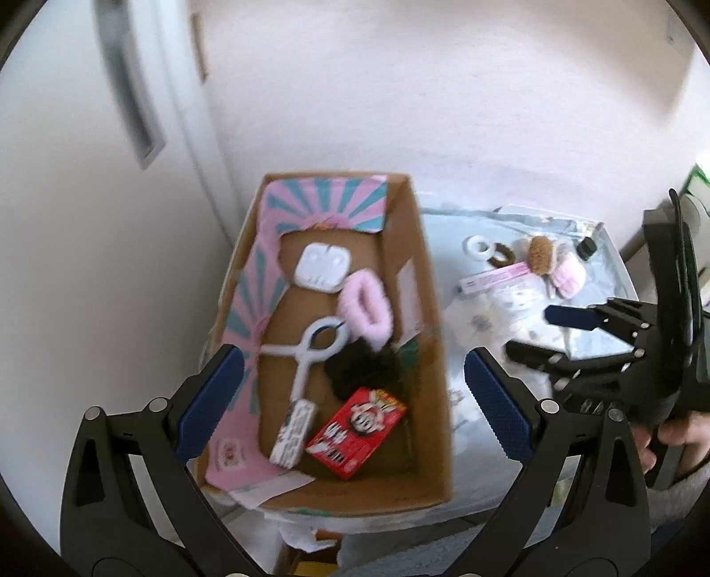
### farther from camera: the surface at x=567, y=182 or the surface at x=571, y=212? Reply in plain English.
It's the surface at x=571, y=212.

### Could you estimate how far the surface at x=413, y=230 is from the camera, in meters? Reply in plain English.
0.259 meters from the camera.

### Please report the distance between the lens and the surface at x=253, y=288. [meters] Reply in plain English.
Estimated at 0.252 meters.

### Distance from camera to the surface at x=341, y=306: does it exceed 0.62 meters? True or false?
false

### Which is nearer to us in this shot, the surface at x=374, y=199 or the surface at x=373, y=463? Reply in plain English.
The surface at x=373, y=463 is nearer.

